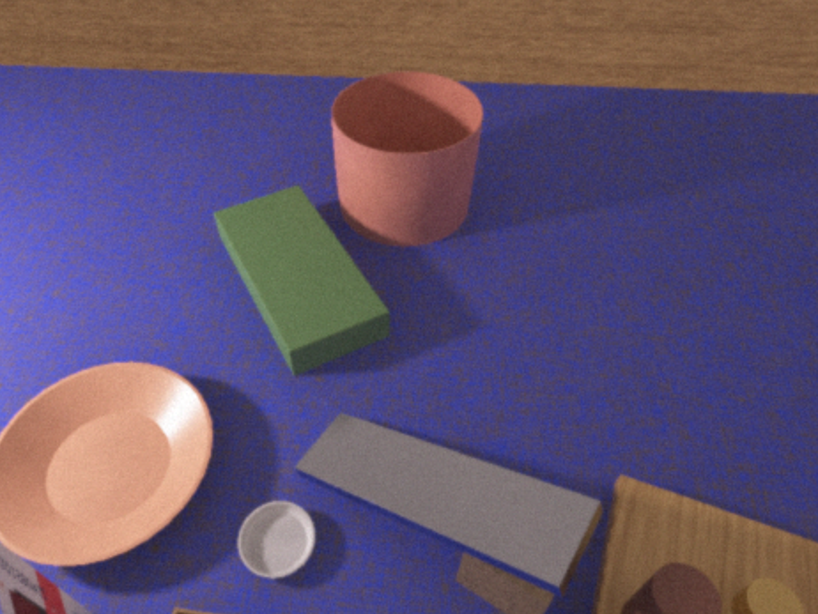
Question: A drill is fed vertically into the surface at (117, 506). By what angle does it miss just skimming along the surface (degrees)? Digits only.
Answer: 89

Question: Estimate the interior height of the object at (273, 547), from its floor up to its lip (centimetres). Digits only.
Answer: 0.7

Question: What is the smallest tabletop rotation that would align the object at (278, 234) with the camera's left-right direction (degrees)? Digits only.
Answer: 60

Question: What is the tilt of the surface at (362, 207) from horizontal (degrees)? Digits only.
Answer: 88

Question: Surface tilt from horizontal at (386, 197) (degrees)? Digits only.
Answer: 89

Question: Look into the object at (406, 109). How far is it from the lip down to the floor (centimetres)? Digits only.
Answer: 10.2

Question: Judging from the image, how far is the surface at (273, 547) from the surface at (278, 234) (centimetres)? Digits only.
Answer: 27.7

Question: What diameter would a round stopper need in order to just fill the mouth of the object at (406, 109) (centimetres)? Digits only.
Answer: 13.5

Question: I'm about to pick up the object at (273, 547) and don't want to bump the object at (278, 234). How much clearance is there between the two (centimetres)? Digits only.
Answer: 11.1

